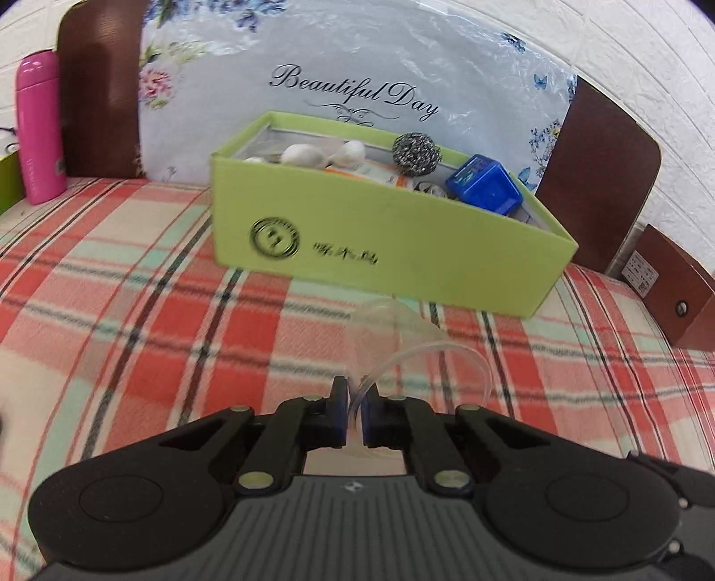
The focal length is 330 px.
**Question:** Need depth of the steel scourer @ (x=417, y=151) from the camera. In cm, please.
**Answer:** 26.9 cm.

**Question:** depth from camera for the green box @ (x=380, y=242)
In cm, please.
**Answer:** 22.3 cm.

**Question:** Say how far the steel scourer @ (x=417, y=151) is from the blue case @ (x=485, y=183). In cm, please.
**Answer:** 7.6 cm.

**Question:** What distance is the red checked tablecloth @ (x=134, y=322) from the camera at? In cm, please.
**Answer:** 18.4 cm.

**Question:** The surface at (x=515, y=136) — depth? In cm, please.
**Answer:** 30.8 cm.

